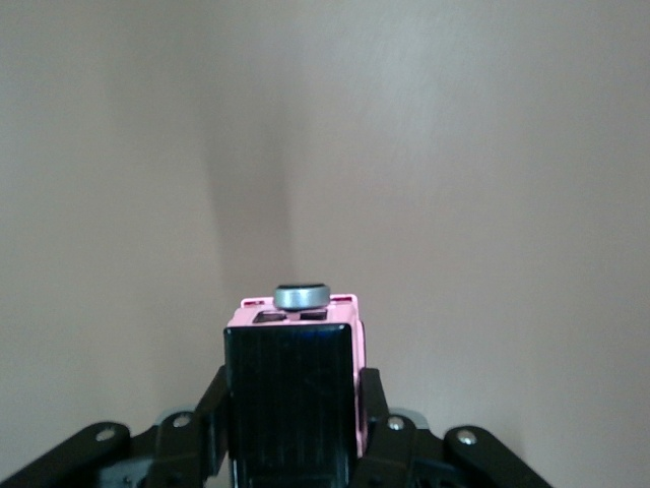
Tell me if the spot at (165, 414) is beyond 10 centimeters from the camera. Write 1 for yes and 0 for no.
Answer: 1
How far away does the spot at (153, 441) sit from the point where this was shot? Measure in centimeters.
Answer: 11.4
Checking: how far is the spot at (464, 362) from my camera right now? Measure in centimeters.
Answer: 32.6
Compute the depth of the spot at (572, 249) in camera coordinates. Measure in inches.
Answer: 12.4
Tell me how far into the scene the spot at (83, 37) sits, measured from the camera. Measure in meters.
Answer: 0.302
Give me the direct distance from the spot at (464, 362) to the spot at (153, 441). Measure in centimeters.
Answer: 27.2
